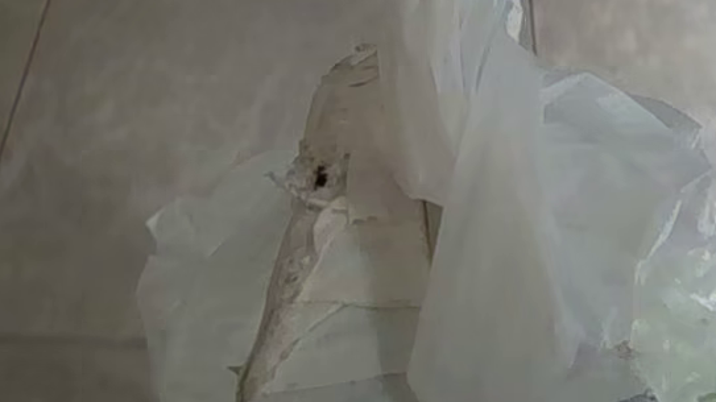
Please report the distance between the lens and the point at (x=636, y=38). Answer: Its depth is about 99.0 cm.
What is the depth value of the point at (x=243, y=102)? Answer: Roughly 96.8 cm.
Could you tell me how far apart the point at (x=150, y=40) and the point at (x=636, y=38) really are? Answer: About 57.7 cm apart.
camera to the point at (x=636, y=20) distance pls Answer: Estimated at 100.4 cm.
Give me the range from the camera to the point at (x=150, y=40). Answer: The point at (x=150, y=40) sits about 101.8 cm away.
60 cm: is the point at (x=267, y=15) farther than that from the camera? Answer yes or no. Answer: Yes
